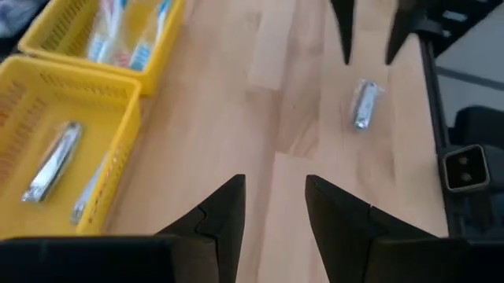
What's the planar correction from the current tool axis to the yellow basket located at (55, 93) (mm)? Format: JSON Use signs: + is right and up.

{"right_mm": -202, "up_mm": 18}

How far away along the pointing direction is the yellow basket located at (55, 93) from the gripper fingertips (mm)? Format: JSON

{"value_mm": 148}

